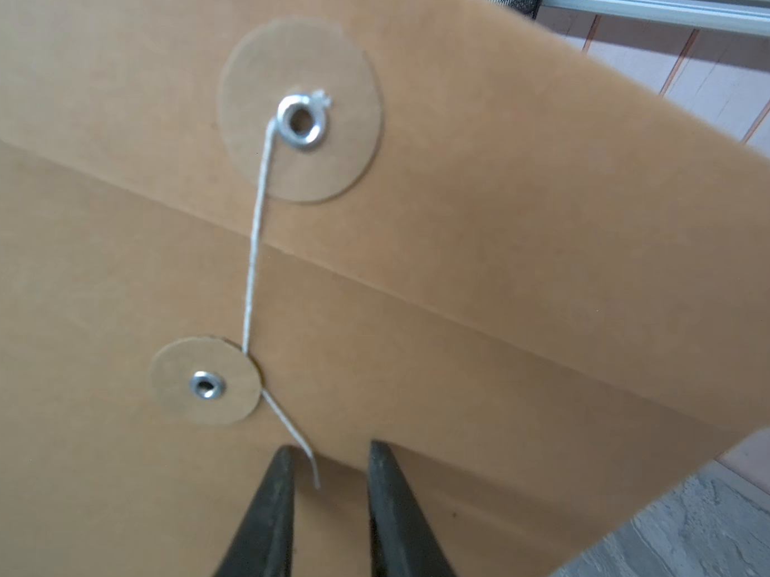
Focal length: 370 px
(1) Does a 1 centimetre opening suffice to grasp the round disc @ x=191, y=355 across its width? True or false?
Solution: false
